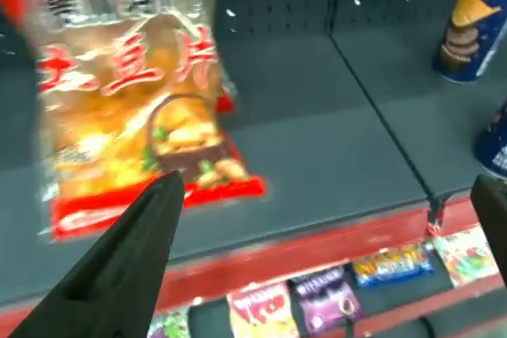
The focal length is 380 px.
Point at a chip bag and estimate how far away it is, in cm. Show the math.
Position in the image: (133, 117)
Edges: (40, 116), (226, 73)
Span in pixels = √((226 - 40)² + (116 - 73)²) = 191 px
Actual span ≈ 15.3 cm
Distance from the camera = focal length · actual span / span in pixels = 380 · 15.3 / 191 = 30.4 cm
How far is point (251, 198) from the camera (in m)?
0.354
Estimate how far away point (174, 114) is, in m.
0.301
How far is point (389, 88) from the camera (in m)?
0.465
